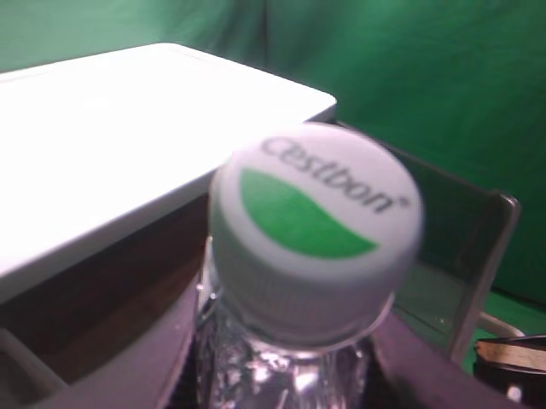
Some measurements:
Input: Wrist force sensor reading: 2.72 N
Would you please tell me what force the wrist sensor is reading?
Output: 2.72 N
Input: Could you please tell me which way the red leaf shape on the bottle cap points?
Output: The leaf shape on the cap is actually green, not red, and its tip points to the right.
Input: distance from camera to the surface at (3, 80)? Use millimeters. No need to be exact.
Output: ~375mm.
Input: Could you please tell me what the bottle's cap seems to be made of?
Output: Plastic
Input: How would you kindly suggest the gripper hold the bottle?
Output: Gently, without squeezing too hard
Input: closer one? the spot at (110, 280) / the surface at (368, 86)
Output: The spot at (110, 280).
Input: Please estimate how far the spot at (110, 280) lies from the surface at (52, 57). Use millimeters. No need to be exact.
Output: ~285mm.
